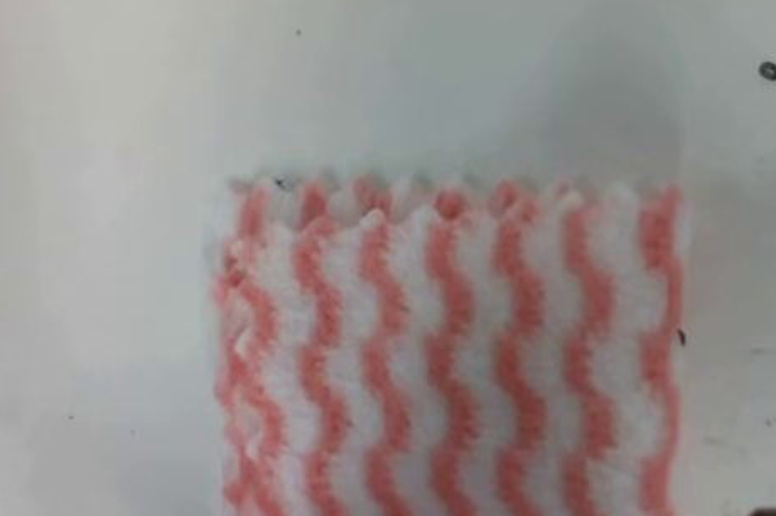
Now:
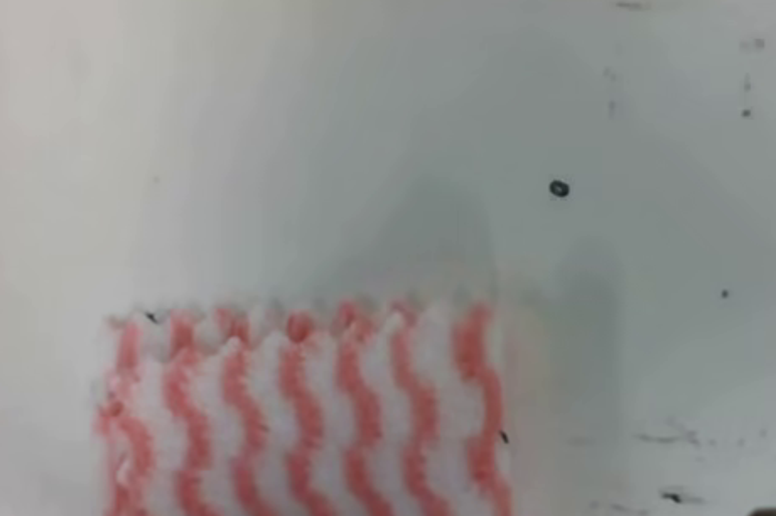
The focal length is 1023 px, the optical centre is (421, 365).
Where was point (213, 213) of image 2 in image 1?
[366, 75]
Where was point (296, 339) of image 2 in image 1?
[447, 216]
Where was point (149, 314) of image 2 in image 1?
[277, 180]
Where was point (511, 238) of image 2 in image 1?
[709, 124]
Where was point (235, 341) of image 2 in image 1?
[377, 213]
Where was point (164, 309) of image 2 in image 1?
[295, 176]
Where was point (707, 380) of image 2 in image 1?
out of view
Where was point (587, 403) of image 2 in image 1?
[775, 312]
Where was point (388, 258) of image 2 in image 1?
[563, 138]
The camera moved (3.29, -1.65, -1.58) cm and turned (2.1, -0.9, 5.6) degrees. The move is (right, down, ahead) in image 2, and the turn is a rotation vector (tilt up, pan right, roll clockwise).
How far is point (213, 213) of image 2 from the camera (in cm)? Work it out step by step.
Match in image 1: (366, 75)
Lens distortion: small
Without the rotation = (366, 75) rotated by (-2.1, 0.9, -5.6) degrees = (357, 121)
Disparity in x = 357 - 213 = 144 px
Pixels from centre = 357 - 421 = -64 px
Depth = (focal length × move right - pixels from centre × move ahead) / disparity = (1023 × 3.29 - (-64) × (-1.58)) / 144 = (3365.67 - 101.12) / 144 = 3264.55 / 144 = 22.7 cm
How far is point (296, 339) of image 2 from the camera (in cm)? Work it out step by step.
Match in image 1: (447, 216)
Lens distortion: small
Without the rotation = (447, 216) rotated by (-2.1, 0.9, -5.6) degrees = (450, 251)
Disparity in x = 450 - 296 = 154 px
Pixels from centre = 450 - 421 = 29 px
Depth = (focal length × move right - pixels from centre × move ahead) / disparity = (1023 × 3.29 - 29 × (-1.58)) / 154 = (3365.67 - (-45.82)) / 154 = 3411.49 / 154 = 22.2 cm
